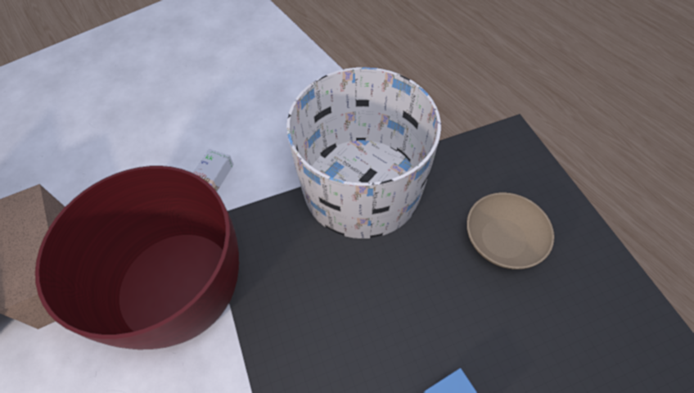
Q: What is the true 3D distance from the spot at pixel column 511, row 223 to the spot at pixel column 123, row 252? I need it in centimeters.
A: 43.8cm.
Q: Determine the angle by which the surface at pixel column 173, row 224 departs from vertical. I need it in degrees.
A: 20 degrees.
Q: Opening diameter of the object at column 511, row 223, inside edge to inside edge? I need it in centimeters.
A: 8.9cm.
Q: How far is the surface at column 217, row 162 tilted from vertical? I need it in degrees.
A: 90 degrees.
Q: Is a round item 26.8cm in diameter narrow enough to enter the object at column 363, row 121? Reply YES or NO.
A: NO.
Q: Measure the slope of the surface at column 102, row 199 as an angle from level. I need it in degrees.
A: 87 degrees.
